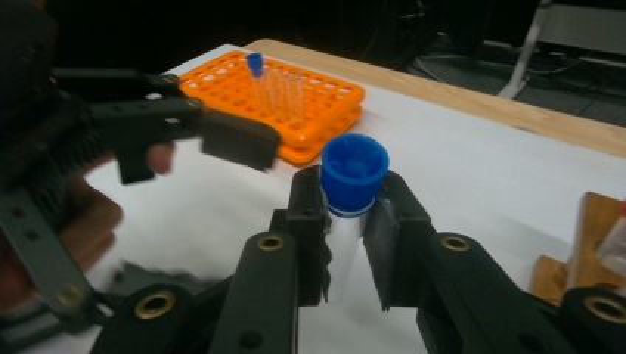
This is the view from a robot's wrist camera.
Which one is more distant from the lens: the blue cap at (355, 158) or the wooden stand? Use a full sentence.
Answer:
Depth comparison of the blue cap at (355, 158) and the wooden stand: the farther is the wooden stand.
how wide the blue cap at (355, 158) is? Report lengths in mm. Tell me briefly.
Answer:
The width of the blue cap at (355, 158) is 13 mm.
